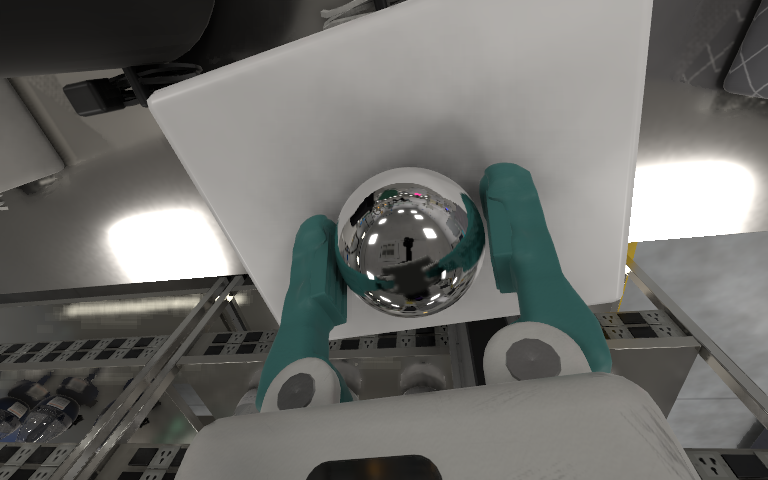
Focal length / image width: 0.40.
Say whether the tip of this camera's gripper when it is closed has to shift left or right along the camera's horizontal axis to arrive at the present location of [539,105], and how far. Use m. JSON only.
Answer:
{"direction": "right", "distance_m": 0.042}

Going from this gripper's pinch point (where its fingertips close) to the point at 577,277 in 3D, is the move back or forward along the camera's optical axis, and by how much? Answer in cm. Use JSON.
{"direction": "forward", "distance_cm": 1.8}

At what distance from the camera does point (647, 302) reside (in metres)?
1.641

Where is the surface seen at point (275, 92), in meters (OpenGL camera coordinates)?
(-0.038, 0.051, -0.113)

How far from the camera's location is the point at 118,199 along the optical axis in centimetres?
34.8

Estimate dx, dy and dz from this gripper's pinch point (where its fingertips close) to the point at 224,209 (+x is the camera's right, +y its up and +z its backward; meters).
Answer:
(-0.078, 0.004, -0.016)

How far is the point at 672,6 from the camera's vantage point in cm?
22.6

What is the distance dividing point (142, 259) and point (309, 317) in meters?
0.400

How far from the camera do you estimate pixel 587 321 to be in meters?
0.064

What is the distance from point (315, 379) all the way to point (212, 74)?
0.107 metres

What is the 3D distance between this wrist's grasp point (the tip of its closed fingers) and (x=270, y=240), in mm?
65

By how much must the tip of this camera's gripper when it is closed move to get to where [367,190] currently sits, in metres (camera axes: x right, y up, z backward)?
(-0.014, 0.006, 0.027)

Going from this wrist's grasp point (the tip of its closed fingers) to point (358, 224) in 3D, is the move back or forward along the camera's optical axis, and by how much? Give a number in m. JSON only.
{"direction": "back", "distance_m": 0.031}

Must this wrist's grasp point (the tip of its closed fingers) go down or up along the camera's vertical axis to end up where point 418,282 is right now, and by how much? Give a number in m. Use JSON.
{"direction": "down", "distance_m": 0.020}

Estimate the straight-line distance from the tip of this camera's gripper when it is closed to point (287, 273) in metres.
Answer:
0.068

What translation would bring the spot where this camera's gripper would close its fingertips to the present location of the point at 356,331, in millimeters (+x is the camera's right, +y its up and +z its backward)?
(-24, -57, -48)

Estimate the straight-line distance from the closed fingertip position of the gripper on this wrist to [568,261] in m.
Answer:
0.072

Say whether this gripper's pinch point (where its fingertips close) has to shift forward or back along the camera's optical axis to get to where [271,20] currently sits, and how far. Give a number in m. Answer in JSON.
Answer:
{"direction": "forward", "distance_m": 0.129}

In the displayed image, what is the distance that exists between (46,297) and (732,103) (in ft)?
9.852

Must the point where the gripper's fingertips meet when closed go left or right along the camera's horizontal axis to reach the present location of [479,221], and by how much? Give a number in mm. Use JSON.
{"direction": "right", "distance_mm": 19}
